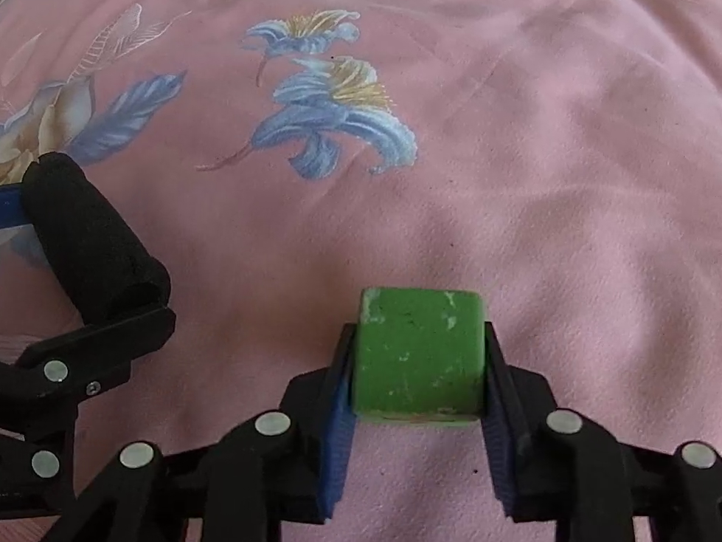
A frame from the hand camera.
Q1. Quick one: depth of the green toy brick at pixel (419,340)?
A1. Approx. 9.9 cm.

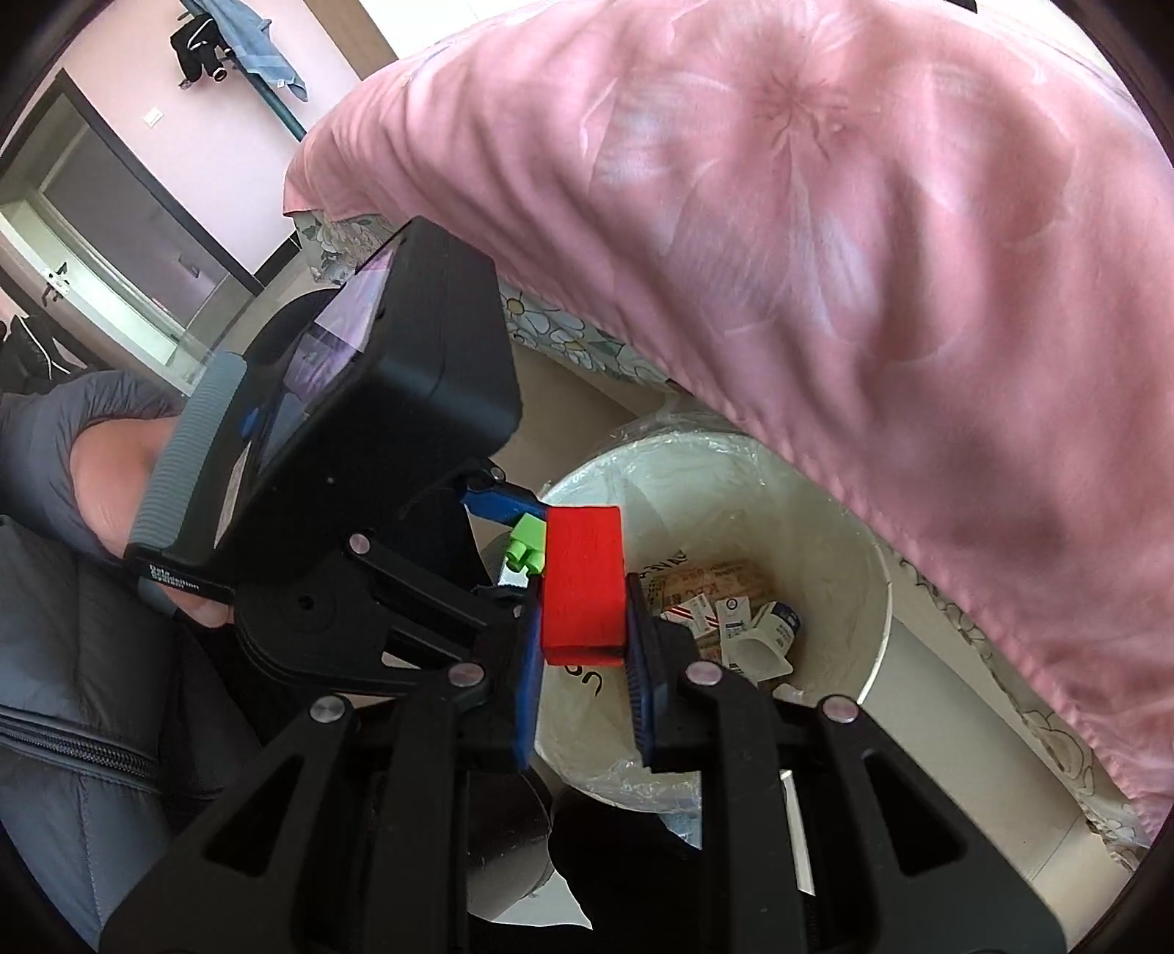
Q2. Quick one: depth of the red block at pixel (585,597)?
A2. Approx. 10.2 cm.

